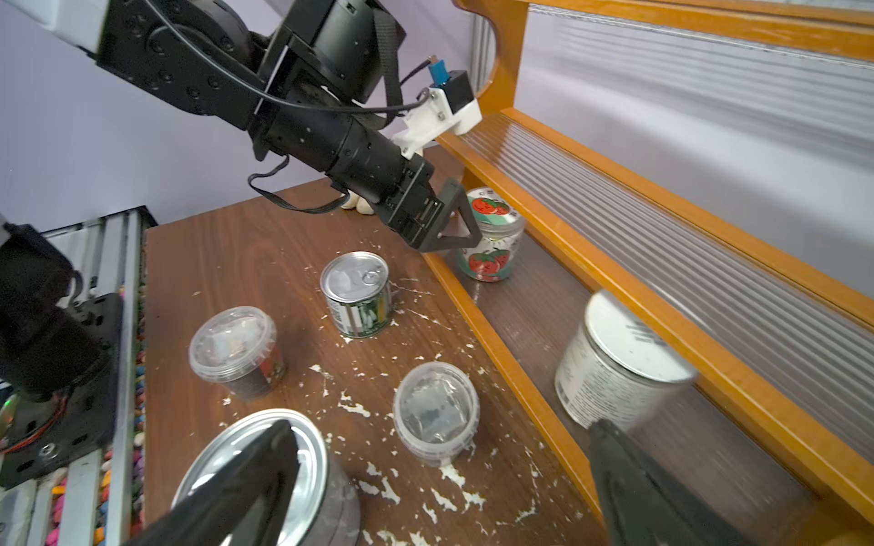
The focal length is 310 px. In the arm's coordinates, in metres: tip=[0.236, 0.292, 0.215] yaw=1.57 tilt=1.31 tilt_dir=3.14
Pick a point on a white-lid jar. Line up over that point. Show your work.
White-lid jar: pixel (615, 360)
Going straight down, the gripper lands: below the picture
Gap right in the picture ≈ 0.126 m
Gap up in the picture ≈ 0.086 m
Picture right, in the arm's axes = (cos(yaw), sin(yaw)) = (cos(1.57), sin(1.57)) = (0.001, 1.000)
Picture up, in the arm's axes = (-sin(yaw), cos(yaw)) = (-1.000, 0.001)
Move = gap right · picture right + gap up · picture up = 0.126 · (0.001, 1.000) + 0.086 · (-1.000, 0.001) = (-0.086, 0.126) m
Goal = tip + move = (0.236, 0.292) + (-0.086, 0.126) = (0.150, 0.418) m
Length of the move = √((-0.086)² + 0.126²) = 0.153 m
Lined up already (within 0.02 m)? 0.153 ≥ 0.02, so no
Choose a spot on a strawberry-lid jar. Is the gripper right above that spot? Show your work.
Strawberry-lid jar: pixel (492, 246)
Going straight down, the gripper lands: below the picture
Gap right in the picture ≈ 0.064 m
Gap up in the picture ≈ 0.255 m
Picture right, in the arm's axes = (cos(yaw), sin(yaw)) = (cos(1.57), sin(1.57)) = (0.001, 1.000)
Picture up, in the arm's axes = (-sin(yaw), cos(yaw)) = (-1.000, 0.001)
Move = gap right · picture right + gap up · picture up = 0.064 · (0.001, 1.000) + 0.255 · (-1.000, 0.001) = (-0.255, 0.064) m
Goal = tip + move = (0.236, 0.292) + (-0.255, 0.064) = (-0.019, 0.356) m
Length of the move = √((-0.255)² + 0.064²) = 0.263 m
Lined up (within 0.02 m)? 0.263 ≥ 0.02, so no
